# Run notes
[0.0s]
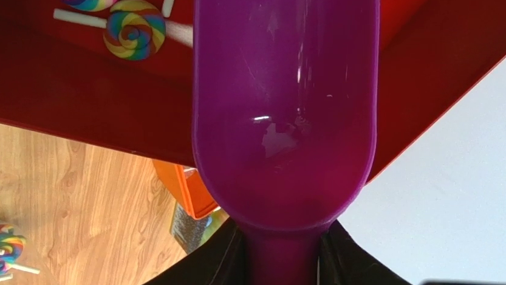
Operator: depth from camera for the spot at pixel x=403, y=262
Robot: around 64.8 centimetres
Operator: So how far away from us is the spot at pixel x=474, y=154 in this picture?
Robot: around 52.0 centimetres
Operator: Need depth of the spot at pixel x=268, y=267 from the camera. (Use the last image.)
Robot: around 11.5 centimetres
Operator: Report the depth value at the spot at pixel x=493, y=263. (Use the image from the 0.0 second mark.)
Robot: around 54.7 centimetres
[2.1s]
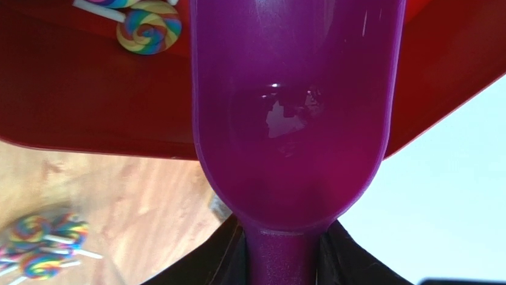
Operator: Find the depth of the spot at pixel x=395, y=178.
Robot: around 66.3 centimetres
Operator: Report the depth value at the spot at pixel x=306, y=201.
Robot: around 11.1 centimetres
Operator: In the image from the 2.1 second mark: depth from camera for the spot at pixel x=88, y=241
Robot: around 41.1 centimetres
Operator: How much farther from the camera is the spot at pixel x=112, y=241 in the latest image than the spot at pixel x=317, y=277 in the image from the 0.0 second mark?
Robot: 36.0 centimetres
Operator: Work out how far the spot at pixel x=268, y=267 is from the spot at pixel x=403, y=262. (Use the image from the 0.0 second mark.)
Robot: around 61.6 centimetres
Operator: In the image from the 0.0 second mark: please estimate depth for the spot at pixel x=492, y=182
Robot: around 51.5 centimetres
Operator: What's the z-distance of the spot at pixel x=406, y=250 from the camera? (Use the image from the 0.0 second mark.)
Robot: around 63.9 centimetres
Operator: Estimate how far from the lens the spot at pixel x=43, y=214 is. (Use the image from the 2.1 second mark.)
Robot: around 30.5 centimetres
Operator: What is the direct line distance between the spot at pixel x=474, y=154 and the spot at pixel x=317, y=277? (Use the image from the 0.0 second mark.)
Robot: around 51.6 centimetres
